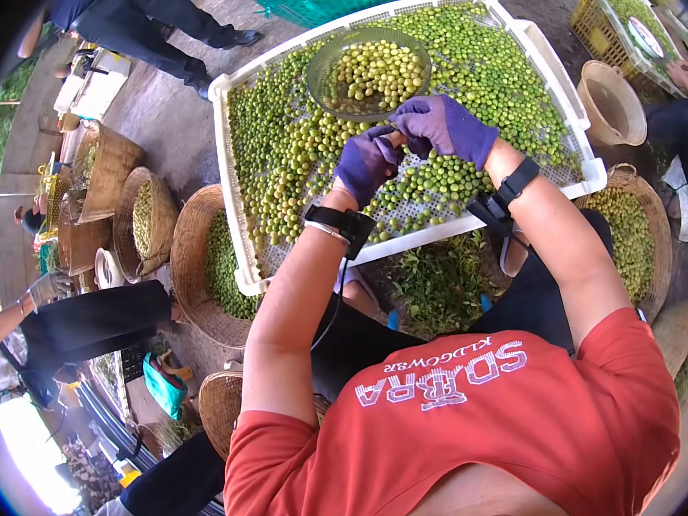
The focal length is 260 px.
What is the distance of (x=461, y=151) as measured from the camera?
0.933 feet

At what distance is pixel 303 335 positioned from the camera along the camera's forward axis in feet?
1.026

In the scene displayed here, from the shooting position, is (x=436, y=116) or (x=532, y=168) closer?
(x=532, y=168)

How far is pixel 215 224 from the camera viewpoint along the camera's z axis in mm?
923

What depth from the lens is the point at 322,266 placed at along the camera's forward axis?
0.320 meters

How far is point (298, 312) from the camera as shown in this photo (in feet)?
0.998

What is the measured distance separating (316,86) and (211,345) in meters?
1.115

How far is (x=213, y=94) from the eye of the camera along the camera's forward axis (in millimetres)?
554

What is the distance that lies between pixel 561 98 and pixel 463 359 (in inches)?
21.62

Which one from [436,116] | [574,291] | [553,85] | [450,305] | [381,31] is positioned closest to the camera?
[574,291]

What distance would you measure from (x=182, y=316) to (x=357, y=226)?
1.035 m

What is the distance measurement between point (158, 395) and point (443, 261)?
4.962 feet

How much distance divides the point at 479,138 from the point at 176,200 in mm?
1313

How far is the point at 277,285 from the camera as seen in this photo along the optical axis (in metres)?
0.312

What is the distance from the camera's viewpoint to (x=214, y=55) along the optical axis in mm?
992

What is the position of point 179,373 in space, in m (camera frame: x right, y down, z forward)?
(-0.851, 0.585, 1.058)

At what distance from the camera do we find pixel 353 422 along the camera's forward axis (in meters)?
0.210

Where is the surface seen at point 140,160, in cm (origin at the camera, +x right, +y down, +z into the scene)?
(-117.9, -53.8, 109.2)

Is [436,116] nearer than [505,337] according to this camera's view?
No

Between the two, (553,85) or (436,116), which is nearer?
(436,116)

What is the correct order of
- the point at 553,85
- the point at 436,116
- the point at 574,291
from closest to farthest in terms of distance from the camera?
the point at 574,291 → the point at 436,116 → the point at 553,85

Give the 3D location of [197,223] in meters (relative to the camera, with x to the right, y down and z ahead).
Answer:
(-0.575, -0.129, 0.910)

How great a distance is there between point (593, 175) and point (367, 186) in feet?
1.515
